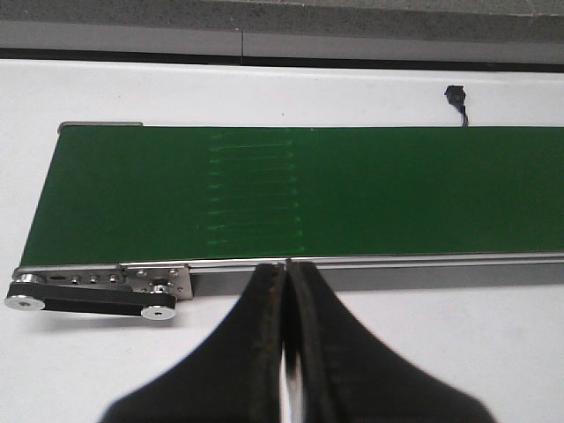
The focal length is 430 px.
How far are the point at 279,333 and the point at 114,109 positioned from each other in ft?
1.663

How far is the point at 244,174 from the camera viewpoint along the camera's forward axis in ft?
1.310

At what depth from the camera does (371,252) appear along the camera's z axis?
36.0 centimetres

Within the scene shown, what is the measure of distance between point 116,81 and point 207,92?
0.116 m

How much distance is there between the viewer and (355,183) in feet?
1.319

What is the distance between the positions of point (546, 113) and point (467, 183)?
0.269 m

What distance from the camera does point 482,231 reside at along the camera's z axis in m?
0.380

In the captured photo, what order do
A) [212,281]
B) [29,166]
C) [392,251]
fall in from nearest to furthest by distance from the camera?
[392,251] < [212,281] < [29,166]

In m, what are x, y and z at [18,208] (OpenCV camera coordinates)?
(-0.266, 0.017, 0.439)

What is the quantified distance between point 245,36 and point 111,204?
310mm

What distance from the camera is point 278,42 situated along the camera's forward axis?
0.581m

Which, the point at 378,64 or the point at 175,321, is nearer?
the point at 175,321

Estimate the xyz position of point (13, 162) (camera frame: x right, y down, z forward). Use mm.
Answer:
(-291, -32, 470)

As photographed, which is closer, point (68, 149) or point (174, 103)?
point (68, 149)

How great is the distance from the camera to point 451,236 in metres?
0.375

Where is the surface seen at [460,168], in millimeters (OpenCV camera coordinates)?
(172, -22, 421)

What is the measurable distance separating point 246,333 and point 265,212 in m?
0.298

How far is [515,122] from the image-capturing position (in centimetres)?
57.1

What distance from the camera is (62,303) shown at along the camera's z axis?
1.108ft

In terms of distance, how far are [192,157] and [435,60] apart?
15.72 inches

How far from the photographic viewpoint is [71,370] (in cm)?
35.5

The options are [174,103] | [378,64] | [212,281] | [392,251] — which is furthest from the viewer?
[378,64]

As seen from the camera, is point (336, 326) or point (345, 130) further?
point (345, 130)
